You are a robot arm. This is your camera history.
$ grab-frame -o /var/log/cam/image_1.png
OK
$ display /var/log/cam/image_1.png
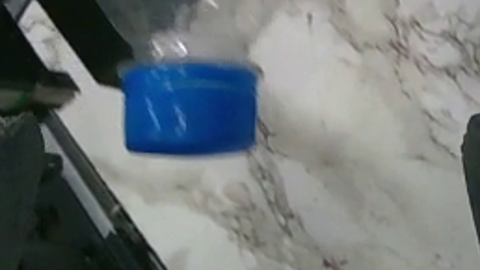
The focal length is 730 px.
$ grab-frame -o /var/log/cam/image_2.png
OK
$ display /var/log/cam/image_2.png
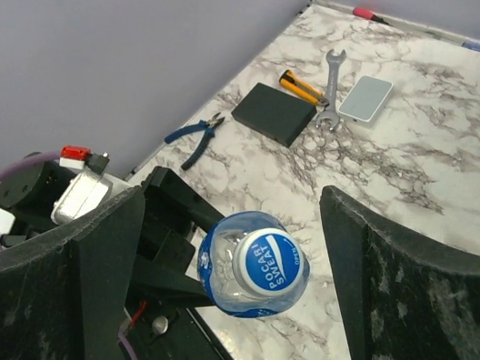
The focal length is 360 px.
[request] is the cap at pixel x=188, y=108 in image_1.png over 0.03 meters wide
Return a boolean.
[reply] False
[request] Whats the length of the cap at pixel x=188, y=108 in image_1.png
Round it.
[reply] Looks like 0.03 meters.
